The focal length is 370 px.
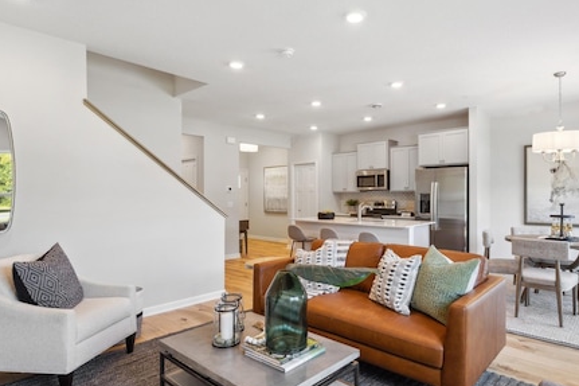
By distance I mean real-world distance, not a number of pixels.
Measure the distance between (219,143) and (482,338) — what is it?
5.98 metres

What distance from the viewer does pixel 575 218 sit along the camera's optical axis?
5.00 meters

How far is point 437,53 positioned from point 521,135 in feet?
10.7

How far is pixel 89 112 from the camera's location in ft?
11.8

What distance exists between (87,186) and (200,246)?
1321mm

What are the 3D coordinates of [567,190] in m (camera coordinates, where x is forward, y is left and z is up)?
(5.10, -4.18, 0.04)

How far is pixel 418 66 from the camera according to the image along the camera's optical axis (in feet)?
12.4

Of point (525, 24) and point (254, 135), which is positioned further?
point (254, 135)

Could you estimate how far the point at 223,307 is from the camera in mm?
2052

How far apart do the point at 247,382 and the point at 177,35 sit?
2835 millimetres

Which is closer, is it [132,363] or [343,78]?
[132,363]

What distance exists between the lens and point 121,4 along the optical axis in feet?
9.16

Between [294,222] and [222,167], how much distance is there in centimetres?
192

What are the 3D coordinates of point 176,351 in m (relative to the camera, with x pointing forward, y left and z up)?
(1.99, 0.58, -0.83)

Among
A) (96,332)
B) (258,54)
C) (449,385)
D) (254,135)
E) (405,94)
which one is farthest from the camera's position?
(254,135)

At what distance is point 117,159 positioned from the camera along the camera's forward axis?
3709mm

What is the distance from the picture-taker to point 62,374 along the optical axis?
2371 mm

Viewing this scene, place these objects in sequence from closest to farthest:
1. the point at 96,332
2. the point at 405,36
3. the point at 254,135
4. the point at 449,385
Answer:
the point at 449,385
the point at 96,332
the point at 405,36
the point at 254,135

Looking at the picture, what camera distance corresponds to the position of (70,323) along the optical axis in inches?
94.3

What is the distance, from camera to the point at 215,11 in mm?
2824

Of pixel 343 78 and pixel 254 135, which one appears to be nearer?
pixel 343 78

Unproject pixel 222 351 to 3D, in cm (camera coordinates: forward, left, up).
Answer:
(195, 34, -82)

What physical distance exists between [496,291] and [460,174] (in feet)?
12.3
